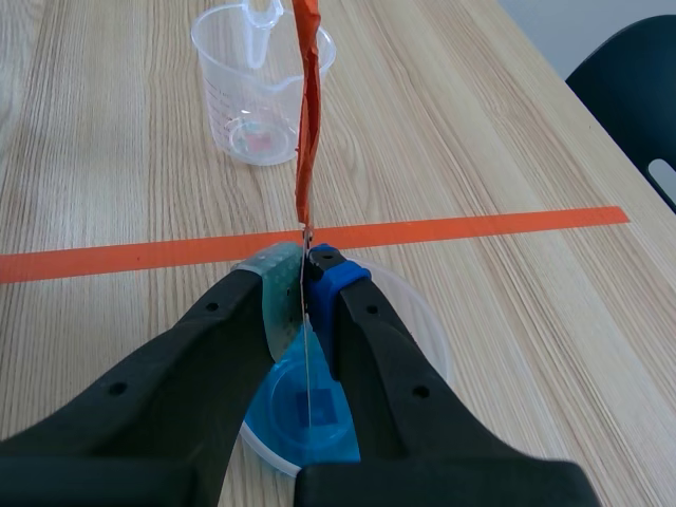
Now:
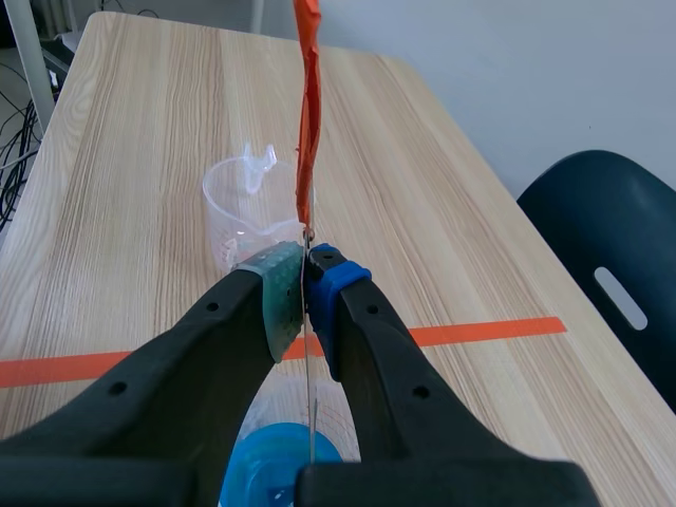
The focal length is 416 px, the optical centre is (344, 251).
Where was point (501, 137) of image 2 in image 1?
[536, 23]
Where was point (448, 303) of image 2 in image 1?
[493, 191]
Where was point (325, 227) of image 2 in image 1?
[345, 107]
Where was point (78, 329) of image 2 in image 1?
[58, 221]
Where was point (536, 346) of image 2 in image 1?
[595, 238]
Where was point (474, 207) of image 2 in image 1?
[517, 87]
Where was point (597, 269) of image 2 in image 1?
[653, 162]
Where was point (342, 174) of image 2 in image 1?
[361, 50]
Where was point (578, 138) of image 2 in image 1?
[630, 17]
